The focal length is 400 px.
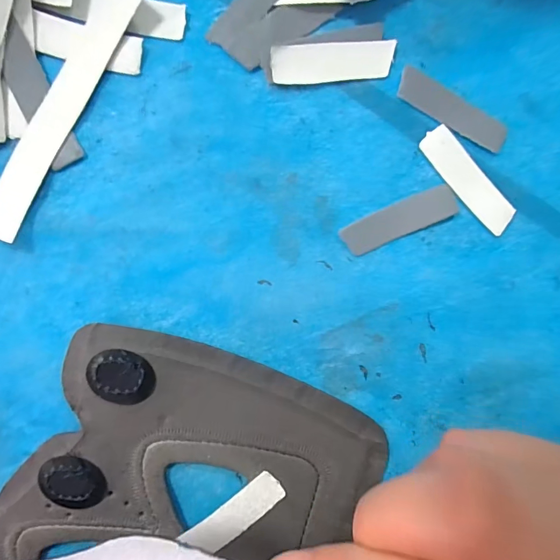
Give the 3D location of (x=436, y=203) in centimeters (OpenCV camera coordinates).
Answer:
(6.1, -3.0, 15.5)

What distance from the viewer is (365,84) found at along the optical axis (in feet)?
0.504

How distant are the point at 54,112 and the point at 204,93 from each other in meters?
0.056

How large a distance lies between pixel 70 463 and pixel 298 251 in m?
0.115

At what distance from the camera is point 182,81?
14.8 centimetres

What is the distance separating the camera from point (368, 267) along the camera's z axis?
15.6 cm

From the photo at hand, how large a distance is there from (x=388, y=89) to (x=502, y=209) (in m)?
0.065

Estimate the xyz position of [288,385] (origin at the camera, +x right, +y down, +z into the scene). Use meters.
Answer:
(0.003, 0.041, 0.154)

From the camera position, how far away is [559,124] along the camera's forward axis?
158 millimetres

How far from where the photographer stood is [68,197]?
14.9cm

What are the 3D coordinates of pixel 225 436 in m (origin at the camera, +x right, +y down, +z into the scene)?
(-0.021, 0.060, 0.152)

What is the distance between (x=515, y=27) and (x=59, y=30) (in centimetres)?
17.4

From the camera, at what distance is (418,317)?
15.6cm

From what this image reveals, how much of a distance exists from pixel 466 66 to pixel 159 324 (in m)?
0.158

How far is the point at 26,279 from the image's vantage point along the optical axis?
15.3 cm

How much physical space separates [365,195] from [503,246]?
0.060 m

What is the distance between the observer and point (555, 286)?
0.161 metres

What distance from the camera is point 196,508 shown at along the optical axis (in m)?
0.153
